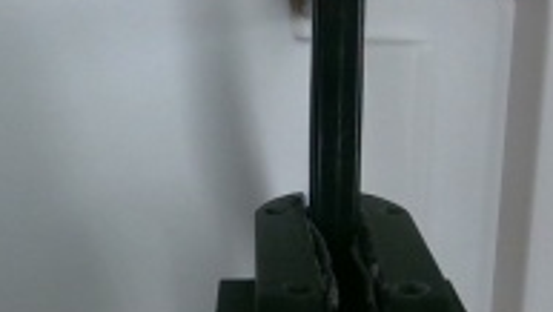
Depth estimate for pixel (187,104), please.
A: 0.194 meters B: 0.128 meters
A
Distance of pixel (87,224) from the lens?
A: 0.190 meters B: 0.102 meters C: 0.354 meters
A
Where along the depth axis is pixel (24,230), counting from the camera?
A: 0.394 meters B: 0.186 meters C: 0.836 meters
B
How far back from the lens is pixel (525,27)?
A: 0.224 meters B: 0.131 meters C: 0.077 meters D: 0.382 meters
A
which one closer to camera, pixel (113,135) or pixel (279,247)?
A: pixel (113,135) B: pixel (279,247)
B
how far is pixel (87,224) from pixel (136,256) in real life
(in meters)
0.018 meters
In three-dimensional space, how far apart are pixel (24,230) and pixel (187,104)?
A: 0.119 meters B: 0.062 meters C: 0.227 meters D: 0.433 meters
B
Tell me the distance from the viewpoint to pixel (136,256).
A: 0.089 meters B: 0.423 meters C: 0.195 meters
C
